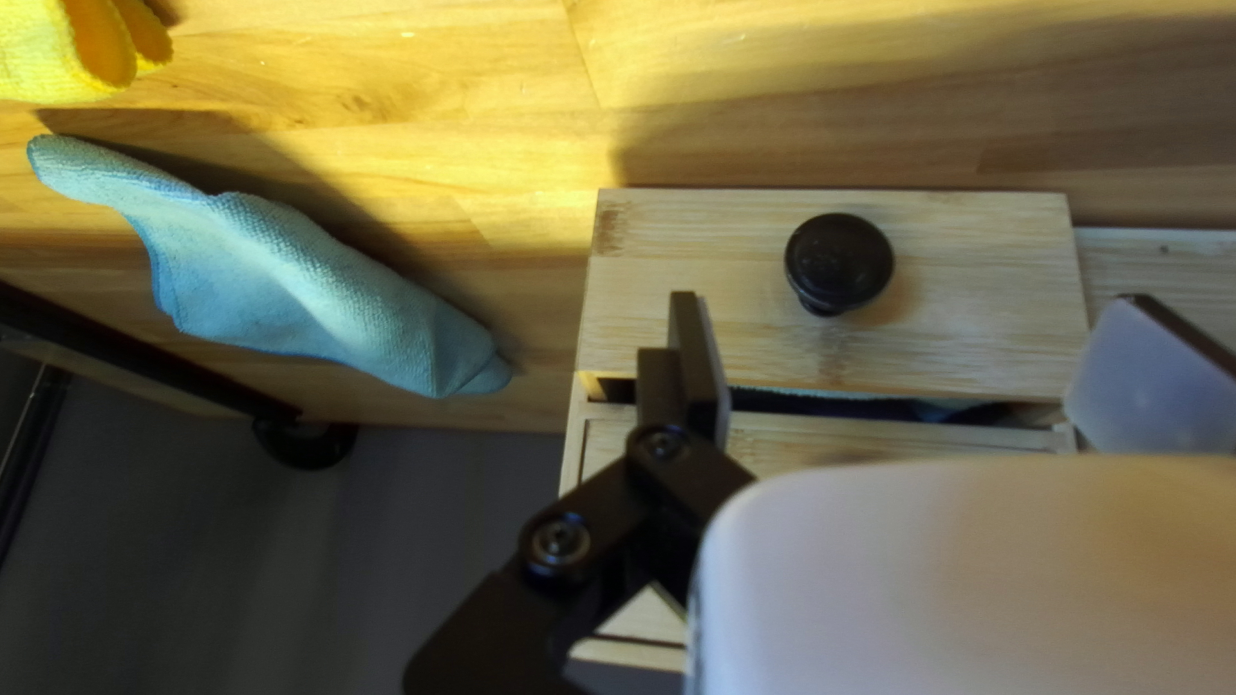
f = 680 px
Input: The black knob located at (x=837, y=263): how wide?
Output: 3.1 cm
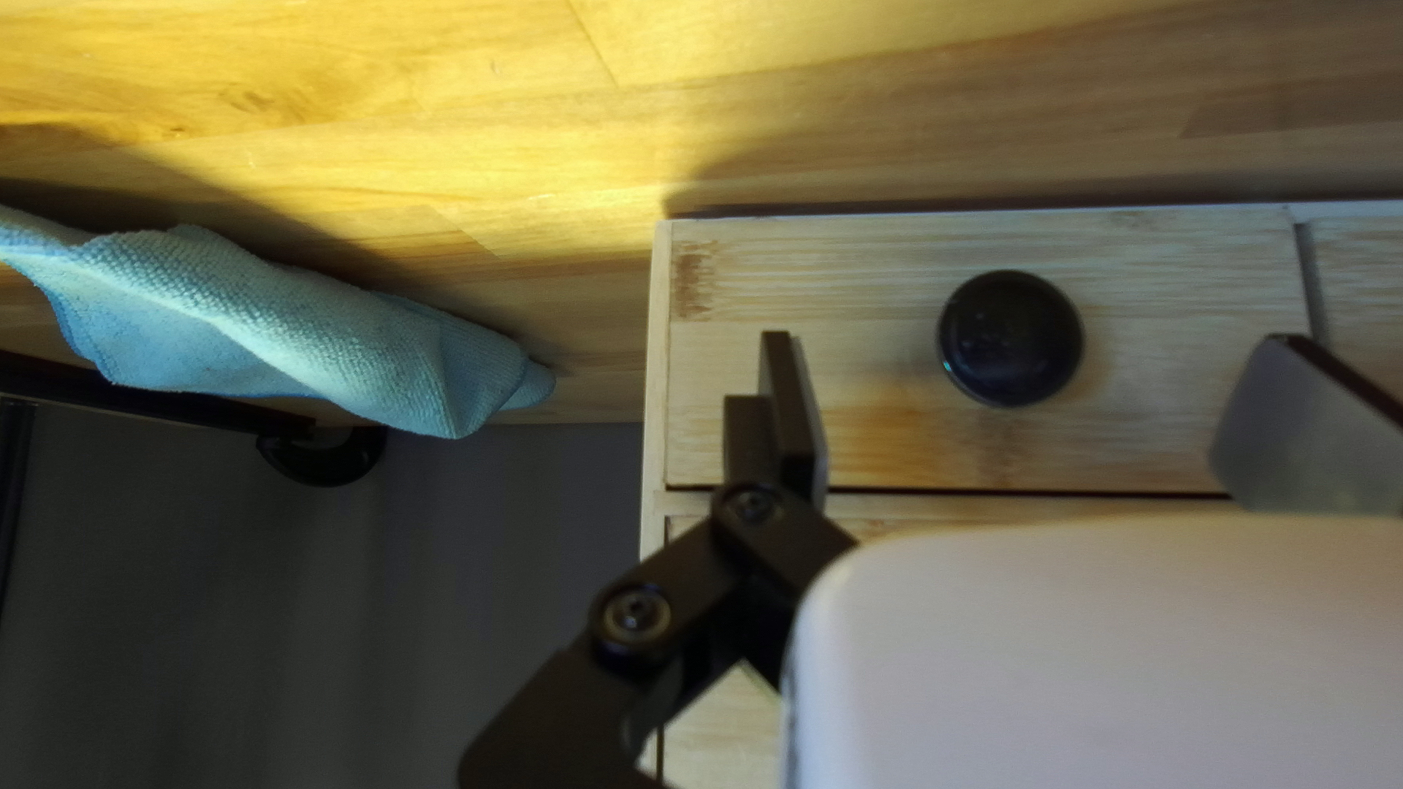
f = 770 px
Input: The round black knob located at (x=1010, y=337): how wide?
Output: 3.3 cm
